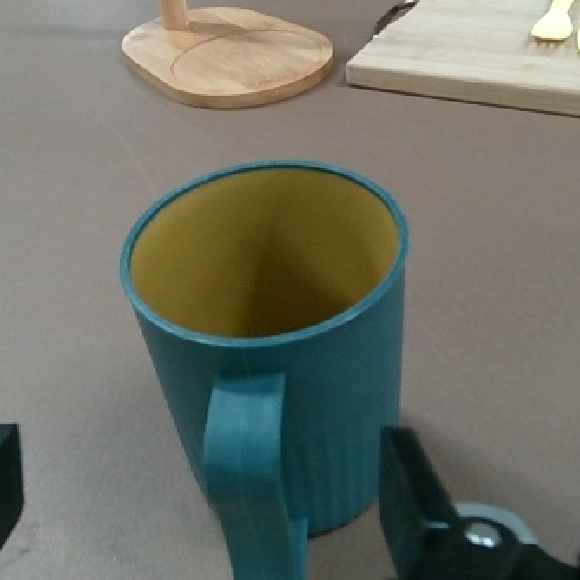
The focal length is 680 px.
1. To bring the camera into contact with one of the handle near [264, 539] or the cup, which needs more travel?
The cup.
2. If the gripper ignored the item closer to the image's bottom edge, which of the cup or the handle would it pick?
The cup.
